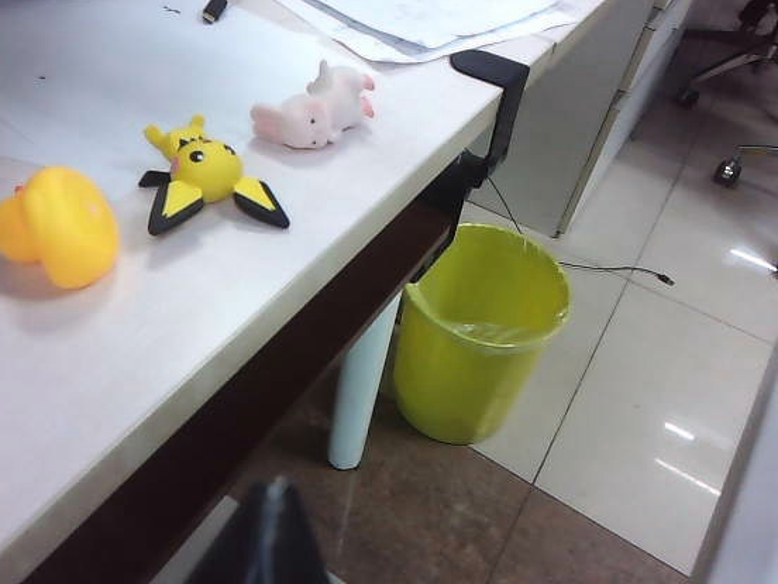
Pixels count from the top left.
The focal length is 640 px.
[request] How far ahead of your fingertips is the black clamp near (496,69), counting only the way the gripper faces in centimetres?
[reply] That'd be 38.7 cm.
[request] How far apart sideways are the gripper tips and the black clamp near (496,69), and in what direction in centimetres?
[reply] Roughly 11.5 cm to the right for the black clamp near (496,69).
